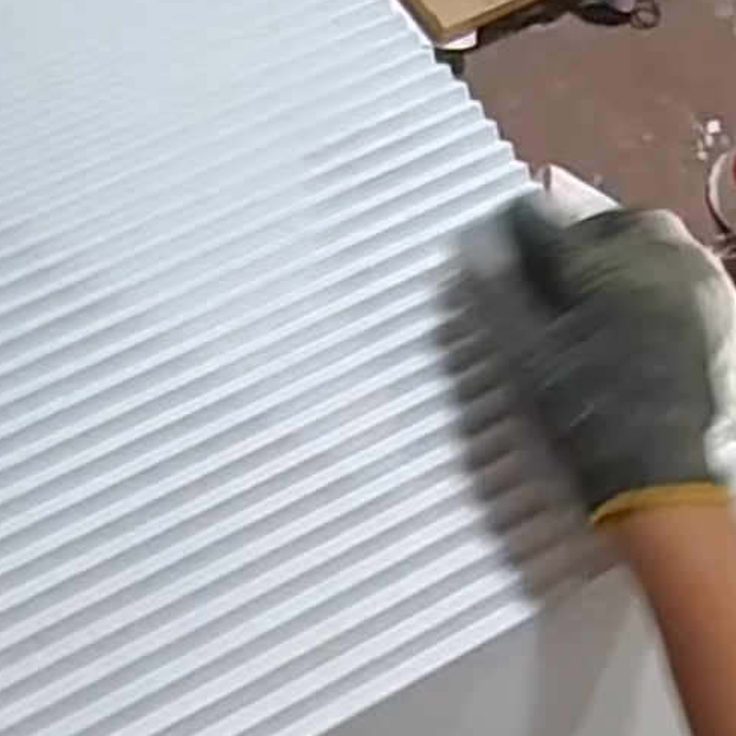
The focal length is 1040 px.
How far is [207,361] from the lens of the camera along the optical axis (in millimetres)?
558

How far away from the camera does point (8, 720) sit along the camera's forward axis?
1.490 feet

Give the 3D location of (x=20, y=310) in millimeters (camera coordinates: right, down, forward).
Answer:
(-194, -32, 555)

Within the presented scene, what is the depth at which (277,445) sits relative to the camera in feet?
1.753

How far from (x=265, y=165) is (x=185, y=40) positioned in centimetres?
10.1

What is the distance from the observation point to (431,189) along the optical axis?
592 mm

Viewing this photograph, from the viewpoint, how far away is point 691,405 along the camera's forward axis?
1.534 feet

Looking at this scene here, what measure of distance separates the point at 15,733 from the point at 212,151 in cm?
33.2

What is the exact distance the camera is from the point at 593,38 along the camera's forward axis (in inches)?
30.70

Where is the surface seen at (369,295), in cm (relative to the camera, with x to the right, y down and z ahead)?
(-0.1, -3.9, 55.9)

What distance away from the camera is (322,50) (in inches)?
24.56

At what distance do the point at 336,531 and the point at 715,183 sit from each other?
0.384m

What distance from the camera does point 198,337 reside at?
1.849ft

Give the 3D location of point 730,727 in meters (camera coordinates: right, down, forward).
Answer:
(0.132, 0.133, 0.422)

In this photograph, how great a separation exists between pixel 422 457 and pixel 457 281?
9.3 cm

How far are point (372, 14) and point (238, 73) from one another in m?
0.091

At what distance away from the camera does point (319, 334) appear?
556mm

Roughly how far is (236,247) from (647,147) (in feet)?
1.062
